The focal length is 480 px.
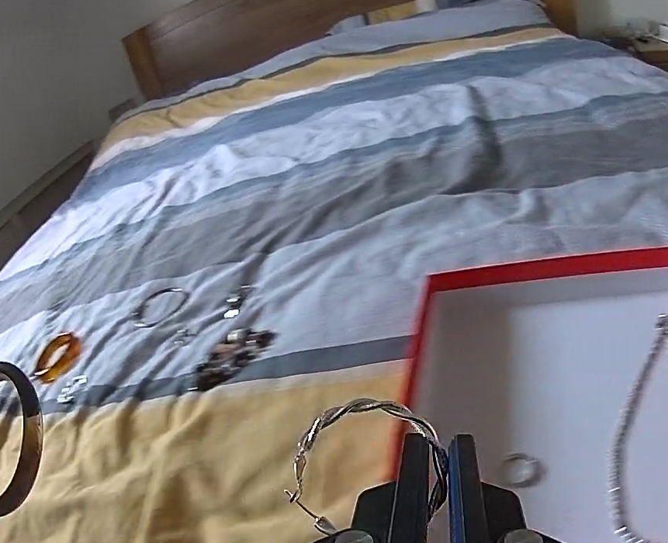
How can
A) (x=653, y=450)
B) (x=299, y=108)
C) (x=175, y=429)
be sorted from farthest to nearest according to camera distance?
(x=299, y=108), (x=175, y=429), (x=653, y=450)

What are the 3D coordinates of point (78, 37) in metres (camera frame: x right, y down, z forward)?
(-1.308, -1.152, 1.913)

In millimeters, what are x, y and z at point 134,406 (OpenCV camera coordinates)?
(-187, 114, 399)

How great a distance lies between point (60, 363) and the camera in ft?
1.691

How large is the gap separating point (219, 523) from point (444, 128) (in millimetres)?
605

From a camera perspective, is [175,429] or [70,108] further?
[70,108]

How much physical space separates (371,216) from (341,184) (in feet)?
0.420

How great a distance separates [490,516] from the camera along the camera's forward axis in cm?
7.9

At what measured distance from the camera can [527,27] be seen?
1.309 meters

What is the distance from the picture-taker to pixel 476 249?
399 mm

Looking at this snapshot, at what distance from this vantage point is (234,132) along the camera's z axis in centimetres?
120.5

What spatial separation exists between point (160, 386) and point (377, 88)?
931 mm

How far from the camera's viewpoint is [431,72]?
43.47 inches

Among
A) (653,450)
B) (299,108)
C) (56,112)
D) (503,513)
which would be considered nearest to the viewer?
(503,513)

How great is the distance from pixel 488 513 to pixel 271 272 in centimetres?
43.7

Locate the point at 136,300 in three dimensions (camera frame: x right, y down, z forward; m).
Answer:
(-0.254, 0.030, 0.573)

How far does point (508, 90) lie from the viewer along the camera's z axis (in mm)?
790

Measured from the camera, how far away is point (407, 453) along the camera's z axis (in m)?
0.104

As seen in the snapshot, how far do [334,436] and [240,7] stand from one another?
1946 mm

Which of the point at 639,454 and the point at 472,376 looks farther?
the point at 472,376

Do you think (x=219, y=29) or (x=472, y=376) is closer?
(x=472, y=376)

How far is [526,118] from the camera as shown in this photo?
2.089ft

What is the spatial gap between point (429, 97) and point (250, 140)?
16.07 inches
